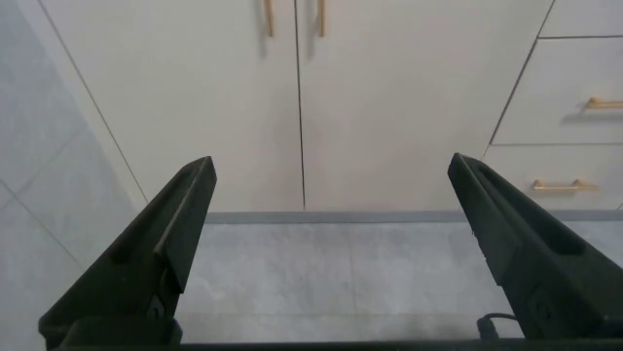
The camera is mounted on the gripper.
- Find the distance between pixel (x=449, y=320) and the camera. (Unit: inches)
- 28.0 inches
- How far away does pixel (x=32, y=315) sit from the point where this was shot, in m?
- 0.521 metres
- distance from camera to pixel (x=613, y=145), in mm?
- 685 millimetres
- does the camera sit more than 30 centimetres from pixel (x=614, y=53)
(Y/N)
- Y
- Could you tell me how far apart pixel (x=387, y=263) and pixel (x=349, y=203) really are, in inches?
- 7.4 inches
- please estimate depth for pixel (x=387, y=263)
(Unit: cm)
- 82.1 centimetres
